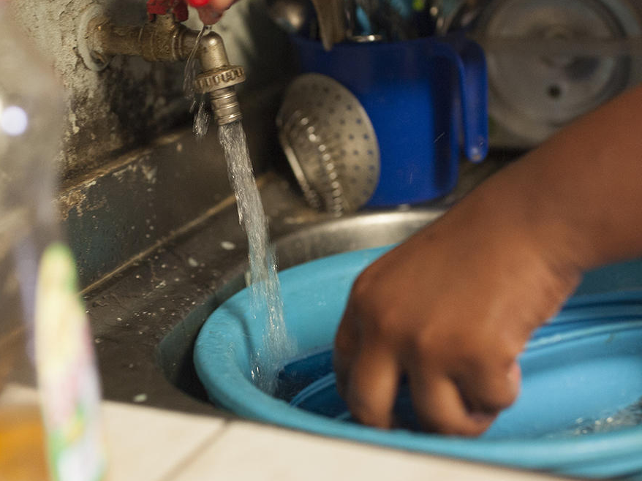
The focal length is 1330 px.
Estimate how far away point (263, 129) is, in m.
0.959
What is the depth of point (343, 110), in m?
0.902
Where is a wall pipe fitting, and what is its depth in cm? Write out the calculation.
Location: (176, 50)
Endpoints: (100, 20), (241, 82)
Size in pixels = √((241 - 100)² + (82 - 20)²) = 154 px
Physical size ≈ 8.7 cm
Distance from the camera = focal length · physical size / size in pixels = 1330 · 8.7 / 154 = 75.1 cm
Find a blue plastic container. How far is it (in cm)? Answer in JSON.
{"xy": [569, 365], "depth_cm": 72.5}
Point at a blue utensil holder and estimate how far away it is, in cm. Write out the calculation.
Location: (412, 107)
Endpoints: (301, 36), (459, 162)
Size in pixels = √((459 - 301)² + (162 - 36)²) = 202 px
Physical size ≈ 13.7 cm
Distance from the camera = focal length · physical size / size in pixels = 1330 · 13.7 / 202 = 90.2 cm
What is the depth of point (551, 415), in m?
0.680
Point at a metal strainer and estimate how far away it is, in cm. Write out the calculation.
Location: (329, 144)
Endpoints: (304, 74), (352, 212)
Size in pixels = √((352 - 304)² + (212 - 74)²) = 146 px
Physical size ≈ 9.9 cm
Distance from the camera = focal length · physical size / size in pixels = 1330 · 9.9 / 146 = 90.2 cm
